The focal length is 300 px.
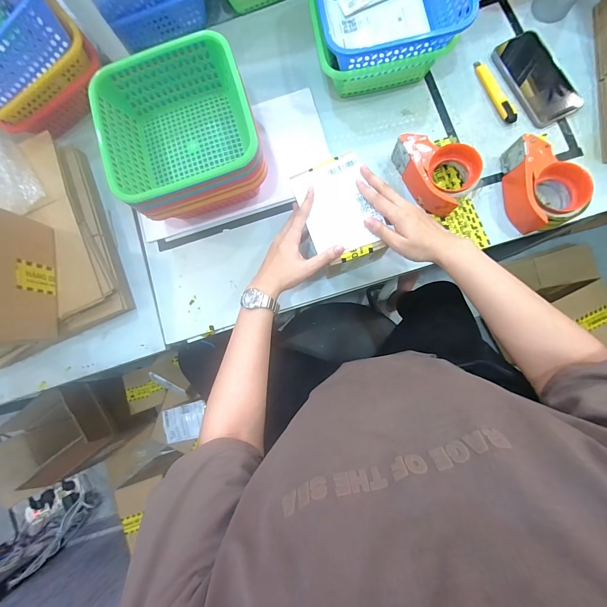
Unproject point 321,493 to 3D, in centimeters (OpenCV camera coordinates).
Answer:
(1.2, 12.6, 20.1)

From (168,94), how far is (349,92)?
0.315 m

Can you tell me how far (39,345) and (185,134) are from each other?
460 millimetres

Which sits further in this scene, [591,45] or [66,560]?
[66,560]

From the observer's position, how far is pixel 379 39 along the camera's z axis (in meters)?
0.525

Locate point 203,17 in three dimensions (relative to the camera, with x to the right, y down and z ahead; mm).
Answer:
(-198, -566, 593)

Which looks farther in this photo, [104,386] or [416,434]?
[104,386]

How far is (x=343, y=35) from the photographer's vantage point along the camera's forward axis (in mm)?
531

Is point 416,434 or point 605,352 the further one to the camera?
point 605,352

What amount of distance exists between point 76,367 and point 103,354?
0.181ft

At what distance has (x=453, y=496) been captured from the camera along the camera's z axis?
175 mm

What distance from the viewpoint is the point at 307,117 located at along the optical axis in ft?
1.883

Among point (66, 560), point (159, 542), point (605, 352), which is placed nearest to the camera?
point (159, 542)

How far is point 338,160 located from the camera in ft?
1.457

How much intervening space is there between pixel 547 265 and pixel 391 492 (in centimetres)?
128.8

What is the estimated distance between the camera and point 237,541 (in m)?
0.202

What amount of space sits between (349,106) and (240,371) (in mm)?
522

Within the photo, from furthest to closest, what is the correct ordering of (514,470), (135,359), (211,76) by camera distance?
1. (135,359)
2. (211,76)
3. (514,470)

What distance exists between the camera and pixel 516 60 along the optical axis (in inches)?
23.54

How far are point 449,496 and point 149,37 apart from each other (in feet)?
2.789

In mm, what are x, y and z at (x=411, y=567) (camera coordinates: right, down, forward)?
(55, 134, 153)

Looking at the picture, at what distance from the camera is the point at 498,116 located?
0.528 meters

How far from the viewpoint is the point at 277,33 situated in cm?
60.5
